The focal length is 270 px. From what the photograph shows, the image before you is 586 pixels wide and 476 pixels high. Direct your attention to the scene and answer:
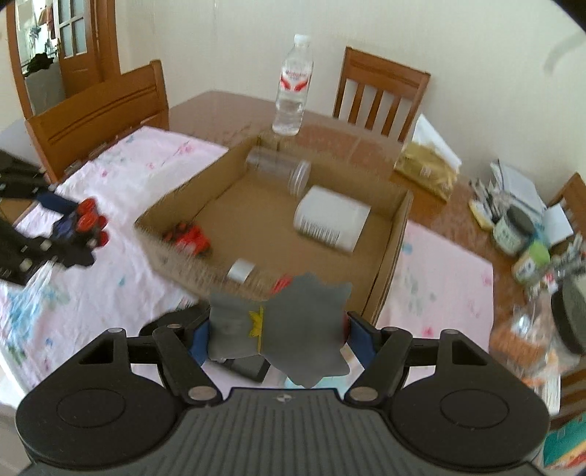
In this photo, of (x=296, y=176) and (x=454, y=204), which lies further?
(x=454, y=204)

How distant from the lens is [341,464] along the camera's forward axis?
0.04 meters

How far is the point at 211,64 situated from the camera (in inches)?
49.70

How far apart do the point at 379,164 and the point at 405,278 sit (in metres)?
0.28

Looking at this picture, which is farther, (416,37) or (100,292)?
(416,37)

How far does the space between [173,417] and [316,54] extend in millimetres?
1397

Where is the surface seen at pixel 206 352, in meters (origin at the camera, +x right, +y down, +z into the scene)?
(-0.034, 0.044, 0.109)

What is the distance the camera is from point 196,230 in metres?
0.30

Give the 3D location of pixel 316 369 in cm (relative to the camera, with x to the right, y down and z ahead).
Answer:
(1.5, 5.4, 11.5)

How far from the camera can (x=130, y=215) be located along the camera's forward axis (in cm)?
35.5

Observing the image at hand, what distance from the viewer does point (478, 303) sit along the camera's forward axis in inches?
12.85

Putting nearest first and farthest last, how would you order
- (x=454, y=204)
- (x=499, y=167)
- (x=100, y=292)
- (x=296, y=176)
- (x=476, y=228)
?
(x=100, y=292) < (x=296, y=176) < (x=476, y=228) < (x=454, y=204) < (x=499, y=167)

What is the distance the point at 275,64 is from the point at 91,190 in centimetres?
117.7

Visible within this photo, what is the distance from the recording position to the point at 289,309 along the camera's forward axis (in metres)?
0.12

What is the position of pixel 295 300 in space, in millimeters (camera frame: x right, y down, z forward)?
(5, 23, 125)

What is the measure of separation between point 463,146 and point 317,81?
30.84 inches

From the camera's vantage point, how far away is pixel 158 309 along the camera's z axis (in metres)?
0.28

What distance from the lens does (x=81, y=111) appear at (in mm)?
441

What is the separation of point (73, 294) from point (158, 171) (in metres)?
0.26

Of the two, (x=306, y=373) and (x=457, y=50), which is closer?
(x=306, y=373)

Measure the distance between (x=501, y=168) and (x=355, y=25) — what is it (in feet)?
3.02

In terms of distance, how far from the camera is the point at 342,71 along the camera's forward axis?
3.277 ft

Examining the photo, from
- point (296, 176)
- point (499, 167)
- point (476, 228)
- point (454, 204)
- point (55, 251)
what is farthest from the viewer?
point (499, 167)
